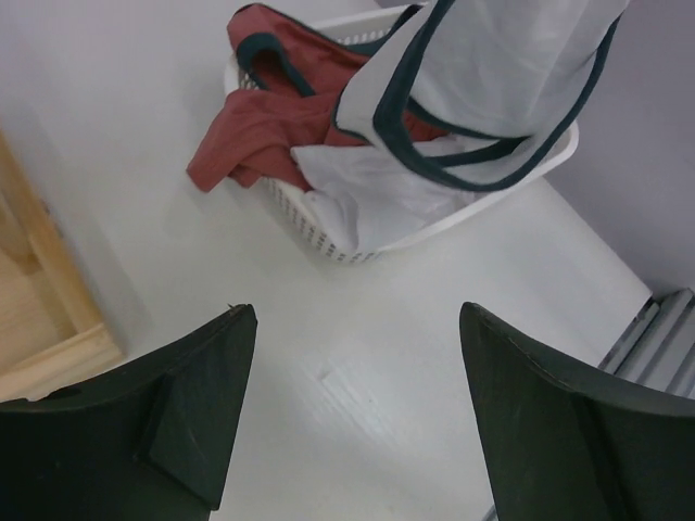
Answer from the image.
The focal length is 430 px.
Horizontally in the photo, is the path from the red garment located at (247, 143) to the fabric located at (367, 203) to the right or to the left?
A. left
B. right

B

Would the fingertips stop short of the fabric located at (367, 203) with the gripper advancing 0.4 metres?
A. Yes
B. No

B

